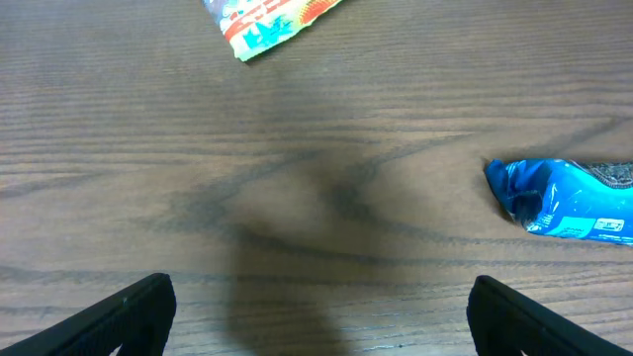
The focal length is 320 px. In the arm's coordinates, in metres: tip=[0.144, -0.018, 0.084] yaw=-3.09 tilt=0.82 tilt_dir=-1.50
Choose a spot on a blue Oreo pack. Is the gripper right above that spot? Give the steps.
Blue Oreo pack: pixel (568, 198)
Spot straight below the gripper: (318, 295)
Gap right in the image ≈ 0.128 m
Gap up in the image ≈ 0.047 m
Image right, in the arm's axes = (cos(yaw), sin(yaw)) = (cos(-3.09), sin(-3.09)) = (-0.999, -0.052)
Image up, in the arm's axes = (-sin(yaw), cos(yaw)) = (0.052, -0.999)
Move = gap right × image right + gap up × image up = 0.128 × (-0.999, -0.052) + 0.047 × (0.052, -0.999) = (-0.125, -0.054) m
Target = tip + move = (0.144, -0.018) + (-0.125, -0.054) = (0.019, -0.072) m
Distance to move = √((-0.125)² + (-0.054)²) = 0.136 m
Lined up (within 0.02 m)? 0.136 ≥ 0.02, so no
